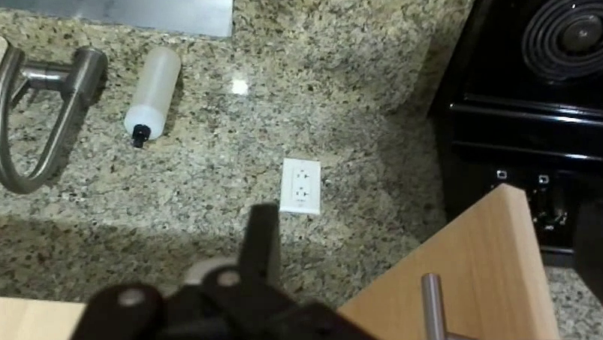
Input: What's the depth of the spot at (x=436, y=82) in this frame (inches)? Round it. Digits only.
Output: 40
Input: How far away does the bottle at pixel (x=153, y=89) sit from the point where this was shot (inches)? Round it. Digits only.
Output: 39
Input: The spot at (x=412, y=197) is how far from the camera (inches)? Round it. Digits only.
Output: 40
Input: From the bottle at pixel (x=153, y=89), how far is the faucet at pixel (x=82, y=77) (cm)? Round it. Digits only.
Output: 15
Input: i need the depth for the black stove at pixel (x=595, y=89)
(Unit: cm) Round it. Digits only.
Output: 94
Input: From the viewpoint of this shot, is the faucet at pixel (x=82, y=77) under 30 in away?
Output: nope
